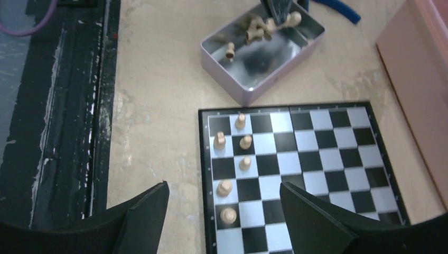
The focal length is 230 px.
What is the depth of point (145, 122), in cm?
35.4
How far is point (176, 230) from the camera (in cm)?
30.5
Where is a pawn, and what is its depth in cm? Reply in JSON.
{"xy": [220, 138], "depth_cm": 29.8}
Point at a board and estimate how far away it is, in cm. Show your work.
Location: (316, 149)
Endpoints: (202, 183), (392, 173)
Size in pixels = sqrt((392 - 202)^2 + (183 - 173)^2) = 190 px
Actual size ≈ 28.0 cm
Distance = focal length * actual size / size in pixels = 230 * 28.0 / 190 = 33.9 cm
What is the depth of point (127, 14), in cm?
42.6
